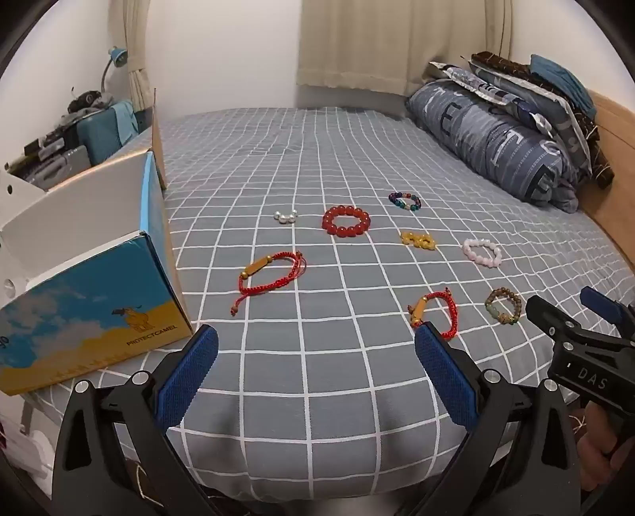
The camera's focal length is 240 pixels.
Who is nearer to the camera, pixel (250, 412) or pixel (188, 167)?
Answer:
Pixel (250, 412)
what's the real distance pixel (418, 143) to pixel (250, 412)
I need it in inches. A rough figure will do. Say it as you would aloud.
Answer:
Forty-one inches
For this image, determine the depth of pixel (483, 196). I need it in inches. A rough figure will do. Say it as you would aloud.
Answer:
Nineteen inches
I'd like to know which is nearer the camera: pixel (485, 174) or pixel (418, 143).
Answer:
Pixel (485, 174)
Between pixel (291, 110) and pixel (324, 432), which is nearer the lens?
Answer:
Pixel (324, 432)
